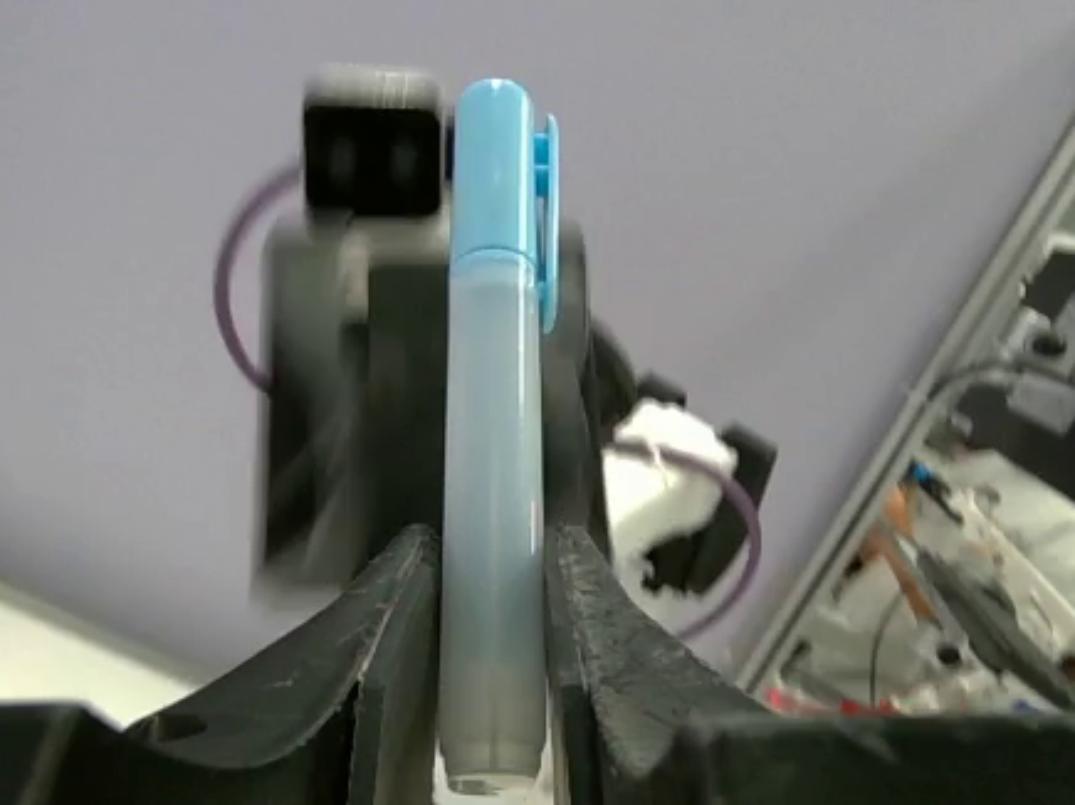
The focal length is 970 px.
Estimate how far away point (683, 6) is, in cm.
76.5
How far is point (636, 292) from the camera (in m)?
0.824
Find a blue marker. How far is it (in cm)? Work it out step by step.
Location: (505, 164)
Endpoints: (445, 435), (539, 437)
Apparent size = √((539 − 445)² + (437 − 435)²) = 94 px
True size ≈ 1.4 cm
Distance = focal length × true size ÷ apparent size = 970 × 1.4 ÷ 94 = 14.4 cm
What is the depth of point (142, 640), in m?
0.894
